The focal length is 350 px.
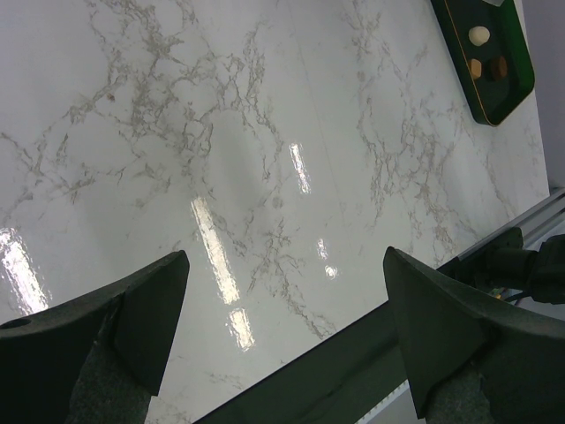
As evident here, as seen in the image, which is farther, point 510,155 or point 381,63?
point 510,155

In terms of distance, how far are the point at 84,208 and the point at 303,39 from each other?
0.279m

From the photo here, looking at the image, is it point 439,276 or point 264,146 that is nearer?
point 439,276

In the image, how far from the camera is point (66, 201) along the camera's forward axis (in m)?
0.266

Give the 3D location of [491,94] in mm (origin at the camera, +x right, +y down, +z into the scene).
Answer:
(334, -194, 561)

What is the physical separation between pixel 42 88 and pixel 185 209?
0.141m

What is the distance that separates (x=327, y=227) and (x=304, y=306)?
9.2cm

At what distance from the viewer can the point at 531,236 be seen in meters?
0.636

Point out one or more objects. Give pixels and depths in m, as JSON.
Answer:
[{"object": "black rail", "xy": [335, 371], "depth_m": 0.398}, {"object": "dark green tray", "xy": [508, 97], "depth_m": 0.585}]

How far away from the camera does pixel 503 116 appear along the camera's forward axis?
547 millimetres

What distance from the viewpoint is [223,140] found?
332 millimetres

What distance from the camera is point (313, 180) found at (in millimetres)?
386

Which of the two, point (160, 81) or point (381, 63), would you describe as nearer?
point (160, 81)

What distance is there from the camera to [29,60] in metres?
0.254

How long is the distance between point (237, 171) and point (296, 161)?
69mm

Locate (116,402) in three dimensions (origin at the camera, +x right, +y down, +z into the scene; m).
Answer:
(-0.044, 0.048, 0.087)

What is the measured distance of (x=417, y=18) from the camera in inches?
18.63

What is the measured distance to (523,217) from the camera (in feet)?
2.042
